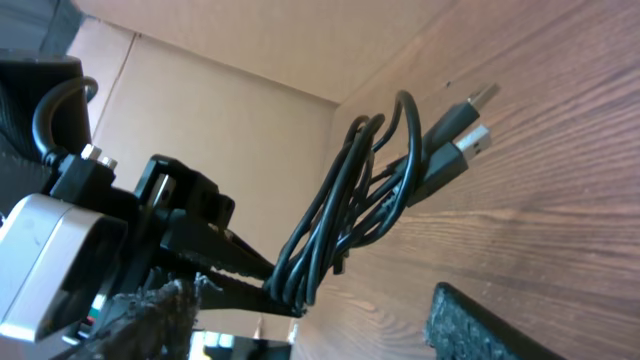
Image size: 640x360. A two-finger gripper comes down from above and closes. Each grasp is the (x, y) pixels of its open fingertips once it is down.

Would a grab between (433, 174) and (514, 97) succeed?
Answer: No

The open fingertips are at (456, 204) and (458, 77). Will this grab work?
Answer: Yes

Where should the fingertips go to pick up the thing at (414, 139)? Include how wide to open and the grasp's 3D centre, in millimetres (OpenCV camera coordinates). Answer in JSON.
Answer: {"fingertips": [[436, 82], [502, 207]], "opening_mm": 82, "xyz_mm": [63, -20, 139]}

